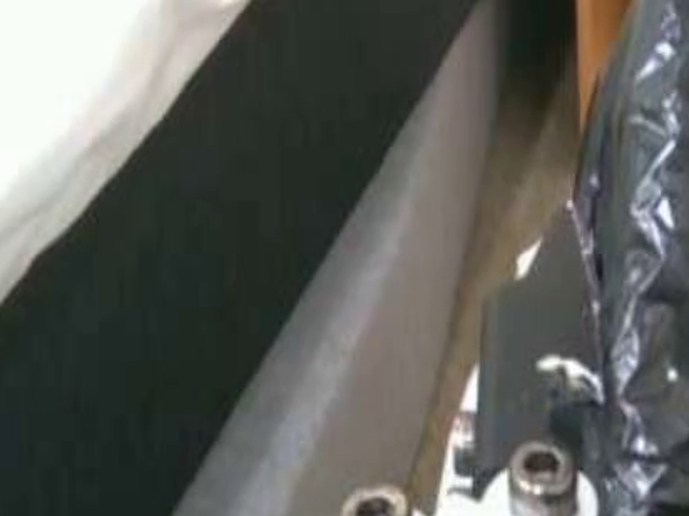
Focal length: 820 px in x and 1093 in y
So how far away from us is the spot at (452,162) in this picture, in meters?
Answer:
0.504
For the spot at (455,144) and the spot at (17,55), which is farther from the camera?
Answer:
spot at (455,144)
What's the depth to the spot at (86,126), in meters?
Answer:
0.224
